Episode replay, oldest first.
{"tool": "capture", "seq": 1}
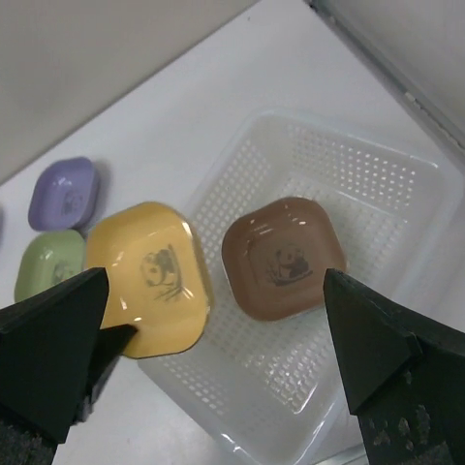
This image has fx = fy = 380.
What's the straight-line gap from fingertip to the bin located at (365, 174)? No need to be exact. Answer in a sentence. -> Right now, the bin located at (365, 174) is 36 cm from the gripper tips.
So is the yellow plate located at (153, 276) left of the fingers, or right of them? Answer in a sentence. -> Relative to my fingers, the yellow plate located at (153, 276) is on my left.
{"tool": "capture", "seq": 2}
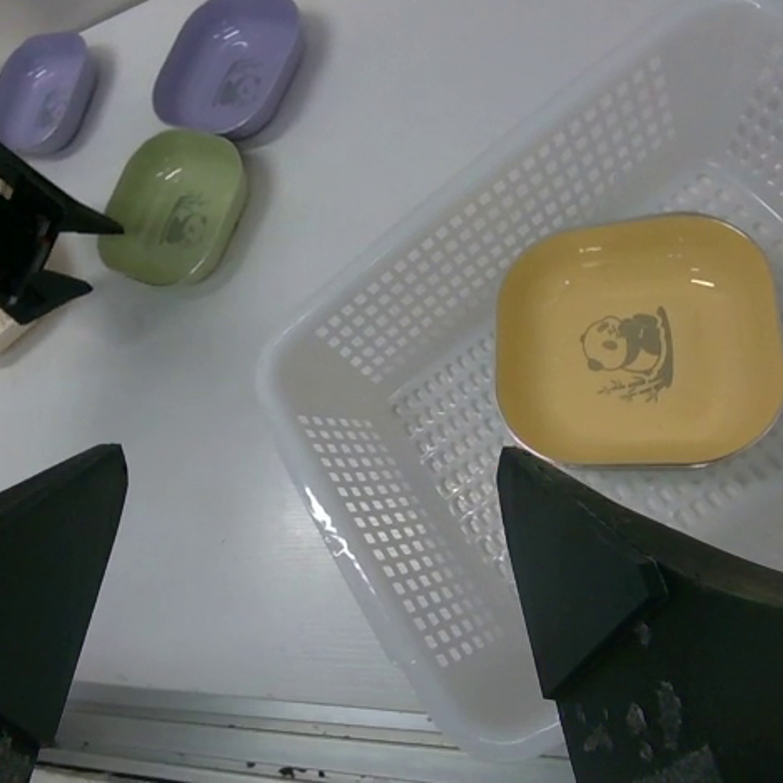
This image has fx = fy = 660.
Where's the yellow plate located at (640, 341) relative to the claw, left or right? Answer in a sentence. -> Aligning the TCP with the yellow plate located at (640, 341) requires a shift to the right.
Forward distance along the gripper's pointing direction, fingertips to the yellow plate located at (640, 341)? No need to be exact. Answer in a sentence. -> The remaining forward travel before the fingers are even with the yellow plate located at (640, 341) is 18 cm.
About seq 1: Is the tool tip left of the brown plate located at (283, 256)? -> yes
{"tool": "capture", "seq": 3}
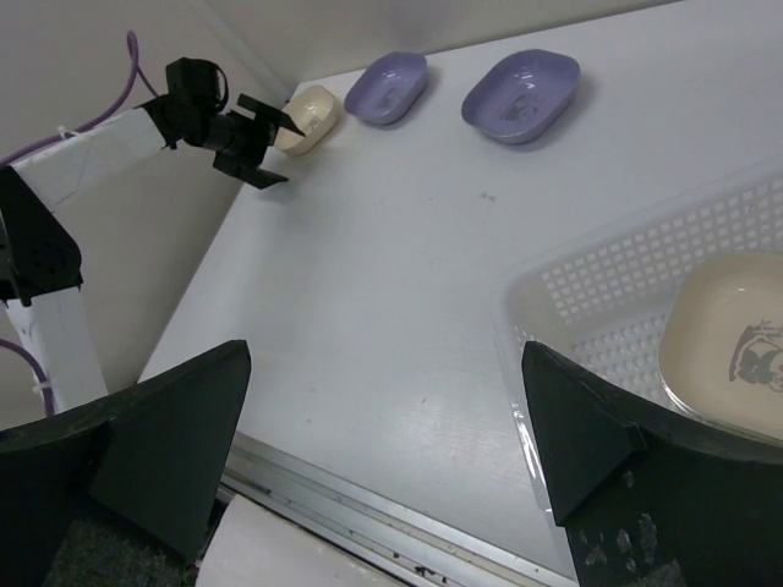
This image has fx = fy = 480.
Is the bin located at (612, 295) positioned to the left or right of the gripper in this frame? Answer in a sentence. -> The side of the gripper that the bin located at (612, 295) is on is the right.
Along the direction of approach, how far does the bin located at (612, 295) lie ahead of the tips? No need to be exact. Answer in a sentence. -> The fingertips would draw even with the bin located at (612, 295) after a forward move of 20 cm.
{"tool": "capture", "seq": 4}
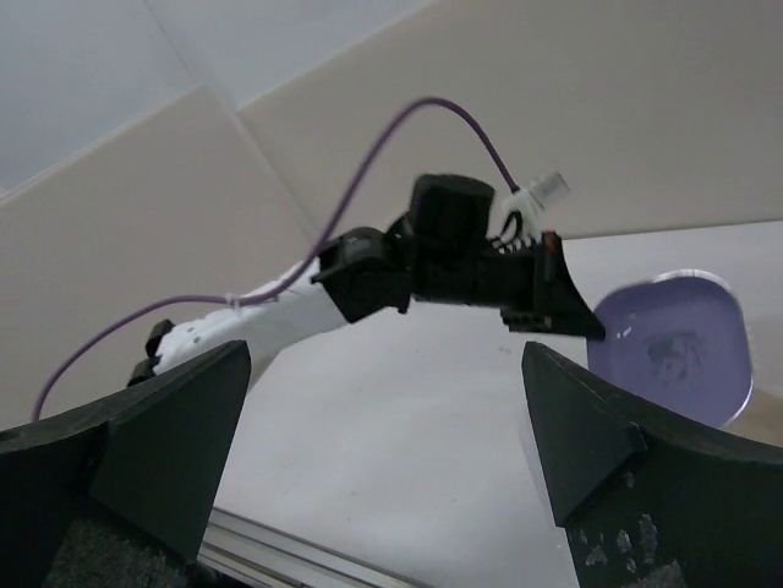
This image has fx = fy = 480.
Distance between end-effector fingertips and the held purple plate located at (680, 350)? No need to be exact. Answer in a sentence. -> The held purple plate located at (680, 350) is located 41 cm from the end effector's fingertips.
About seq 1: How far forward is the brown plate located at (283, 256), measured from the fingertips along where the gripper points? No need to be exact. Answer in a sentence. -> Measured along the approach axis, the fingertips are short of the brown plate located at (283, 256) by 20 cm.
